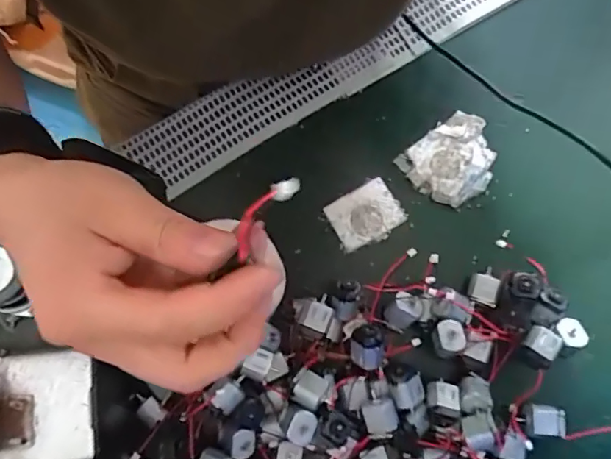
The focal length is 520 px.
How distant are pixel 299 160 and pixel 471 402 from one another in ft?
0.626

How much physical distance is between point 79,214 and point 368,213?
21.6 cm

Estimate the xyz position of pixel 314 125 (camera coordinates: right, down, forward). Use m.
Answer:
(0.006, -0.075, 0.369)

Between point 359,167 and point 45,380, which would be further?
point 359,167

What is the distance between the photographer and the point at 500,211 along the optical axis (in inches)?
14.33

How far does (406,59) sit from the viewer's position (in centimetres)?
37.6

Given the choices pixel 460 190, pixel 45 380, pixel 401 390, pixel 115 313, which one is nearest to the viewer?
pixel 115 313

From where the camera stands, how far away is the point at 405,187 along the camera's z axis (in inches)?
14.32

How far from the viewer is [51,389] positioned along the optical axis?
0.865 ft

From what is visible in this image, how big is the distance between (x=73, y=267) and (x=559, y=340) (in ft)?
0.932

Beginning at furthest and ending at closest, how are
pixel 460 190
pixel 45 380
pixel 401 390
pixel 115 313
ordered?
pixel 460 190 → pixel 401 390 → pixel 45 380 → pixel 115 313

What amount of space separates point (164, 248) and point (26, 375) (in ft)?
0.474

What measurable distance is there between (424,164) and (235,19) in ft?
0.559

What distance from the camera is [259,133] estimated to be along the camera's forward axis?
0.367 metres

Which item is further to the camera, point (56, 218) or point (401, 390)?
point (401, 390)

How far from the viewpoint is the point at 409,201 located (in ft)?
1.190

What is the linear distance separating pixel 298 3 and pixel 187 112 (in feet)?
0.462

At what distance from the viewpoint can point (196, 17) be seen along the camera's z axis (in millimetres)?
261

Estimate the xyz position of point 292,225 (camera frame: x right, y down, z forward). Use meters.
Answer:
(-0.009, -0.003, 0.357)

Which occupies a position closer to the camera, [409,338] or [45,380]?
[45,380]

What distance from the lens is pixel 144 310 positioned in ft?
0.544

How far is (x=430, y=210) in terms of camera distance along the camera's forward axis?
1.189 feet

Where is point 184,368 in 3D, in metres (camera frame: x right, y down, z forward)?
(-0.043, 0.050, 0.186)
